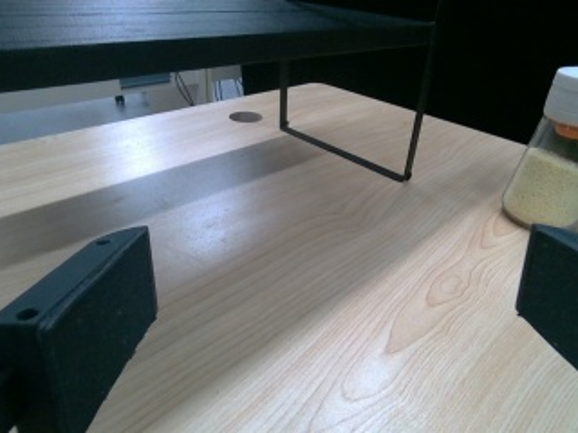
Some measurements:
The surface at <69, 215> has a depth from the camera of 330 mm.
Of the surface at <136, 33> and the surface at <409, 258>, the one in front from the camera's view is the surface at <136, 33>.
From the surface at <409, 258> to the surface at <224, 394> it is 179 mm.
